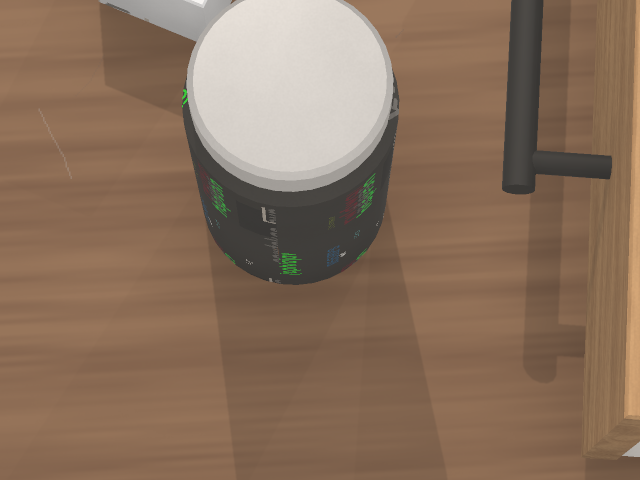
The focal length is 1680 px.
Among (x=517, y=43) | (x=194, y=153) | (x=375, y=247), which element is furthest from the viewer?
(x=375, y=247)

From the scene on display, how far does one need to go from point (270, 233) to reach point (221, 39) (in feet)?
0.229

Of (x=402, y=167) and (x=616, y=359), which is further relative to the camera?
(x=402, y=167)

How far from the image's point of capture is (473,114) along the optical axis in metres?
0.616

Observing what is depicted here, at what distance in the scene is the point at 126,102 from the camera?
24.29 inches

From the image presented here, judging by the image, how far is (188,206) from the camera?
0.606 metres

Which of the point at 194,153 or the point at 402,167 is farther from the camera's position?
the point at 402,167

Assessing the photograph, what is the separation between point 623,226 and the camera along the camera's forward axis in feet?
1.710

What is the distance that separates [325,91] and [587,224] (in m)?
0.156

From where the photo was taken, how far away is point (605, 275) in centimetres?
55.0

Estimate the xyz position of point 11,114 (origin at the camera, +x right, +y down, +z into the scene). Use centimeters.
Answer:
(-11.3, -4.6, 61.6)

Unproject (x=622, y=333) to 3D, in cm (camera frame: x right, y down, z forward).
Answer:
(9.2, 2.8, 50.8)

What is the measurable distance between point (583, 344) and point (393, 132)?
0.133 metres

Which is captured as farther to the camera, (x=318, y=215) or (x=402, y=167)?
(x=402, y=167)

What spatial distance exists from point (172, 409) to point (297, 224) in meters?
0.104

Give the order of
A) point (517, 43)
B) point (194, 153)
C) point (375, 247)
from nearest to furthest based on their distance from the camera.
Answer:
point (194, 153), point (517, 43), point (375, 247)

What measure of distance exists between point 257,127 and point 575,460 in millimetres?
181

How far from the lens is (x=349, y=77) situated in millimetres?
489

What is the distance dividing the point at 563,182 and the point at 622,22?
7.6 centimetres

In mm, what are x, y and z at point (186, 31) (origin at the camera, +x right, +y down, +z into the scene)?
(-49, -77, 617)

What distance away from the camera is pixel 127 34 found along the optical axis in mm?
624

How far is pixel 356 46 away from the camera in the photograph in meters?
0.491

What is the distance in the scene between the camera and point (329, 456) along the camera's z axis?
0.583 metres
